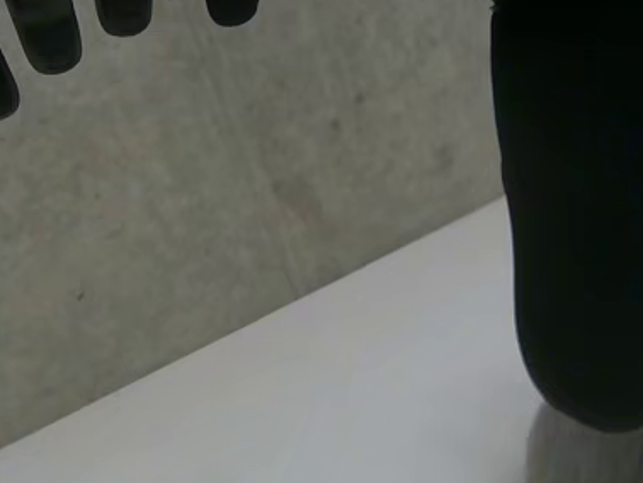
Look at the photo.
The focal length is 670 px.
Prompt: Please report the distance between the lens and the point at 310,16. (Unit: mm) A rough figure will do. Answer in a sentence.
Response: The depth at the point at 310,16 is 688 millimetres.

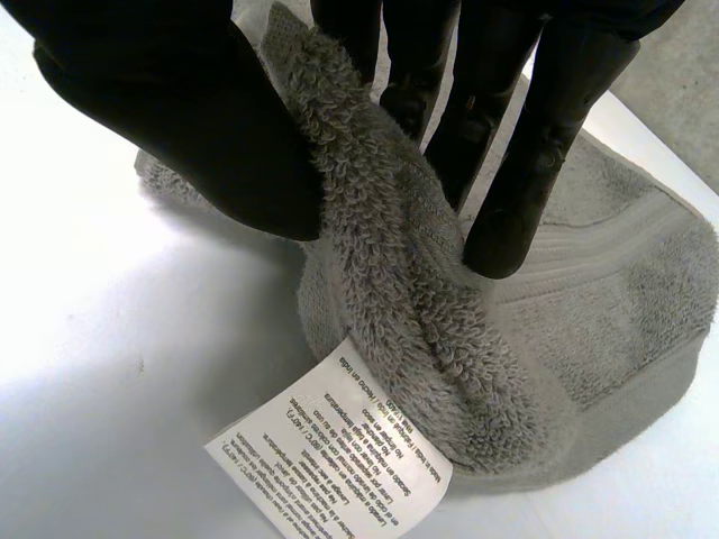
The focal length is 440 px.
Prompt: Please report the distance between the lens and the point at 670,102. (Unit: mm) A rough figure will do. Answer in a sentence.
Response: The depth at the point at 670,102 is 545 millimetres.

